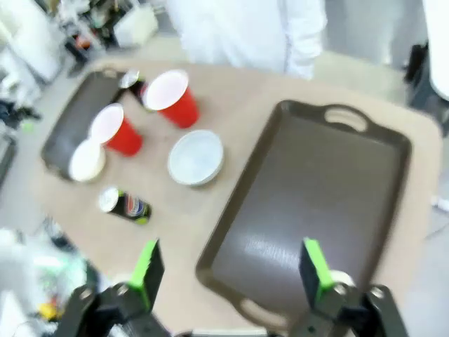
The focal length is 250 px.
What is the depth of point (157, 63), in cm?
72.6
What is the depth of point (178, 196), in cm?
52.4
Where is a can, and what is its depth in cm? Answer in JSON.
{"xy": [116, 201], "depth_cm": 43.0}
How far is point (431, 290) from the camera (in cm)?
88.2
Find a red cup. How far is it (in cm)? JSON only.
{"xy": [167, 95], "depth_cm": 50.2}
